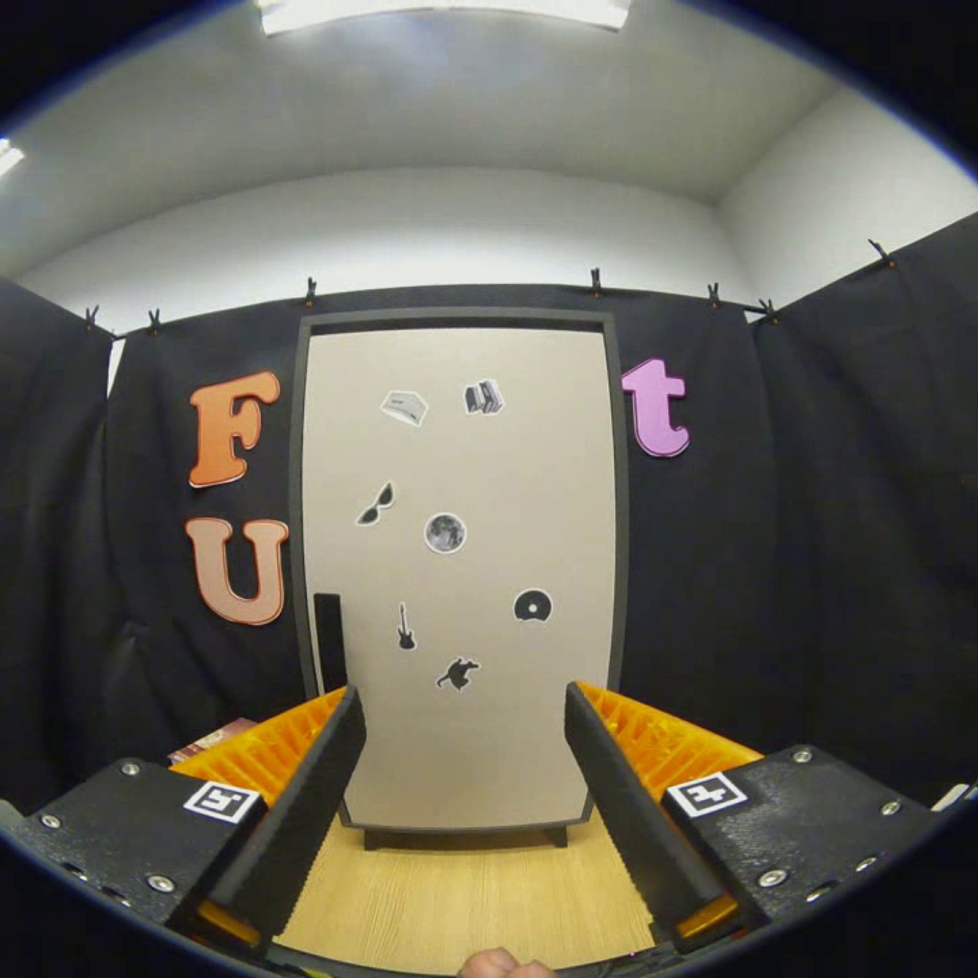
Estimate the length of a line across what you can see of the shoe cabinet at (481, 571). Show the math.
Real span ≈ 35.7 cm
Opposite edges: (303, 571), (625, 571)
Span in the image = 625 - 303 = 322 px
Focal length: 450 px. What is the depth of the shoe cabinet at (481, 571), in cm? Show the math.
Distance = focal length * real span / span in the image = 450 * 35.7 / 322 = 49.9 cm
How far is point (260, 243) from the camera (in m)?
1.080
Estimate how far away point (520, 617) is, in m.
0.467
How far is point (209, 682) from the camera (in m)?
0.922
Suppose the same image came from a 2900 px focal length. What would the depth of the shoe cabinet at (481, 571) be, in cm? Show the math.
Distance = focal length * real span / span in the image = 2900 * 35.7 / 322 = 321.5 cm
